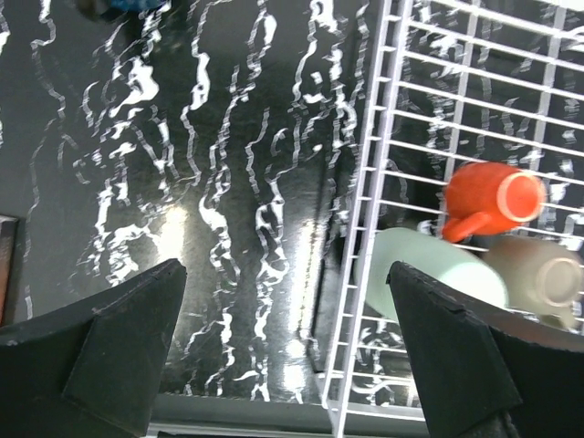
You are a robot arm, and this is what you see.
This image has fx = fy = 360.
**Less than 90 centimetres from the camera: is that where the spot at pixel (356, 99) is? (Y/N)**
Y.

**I want to know how far the spot at pixel (304, 319) is from the camera.**
35.5 centimetres.

**What's the distance from my viewpoint to the spot at pixel (185, 31)?**
32.8 centimetres.

**How far back from the lens is the spot at pixel (484, 127)?**
37.0 centimetres.

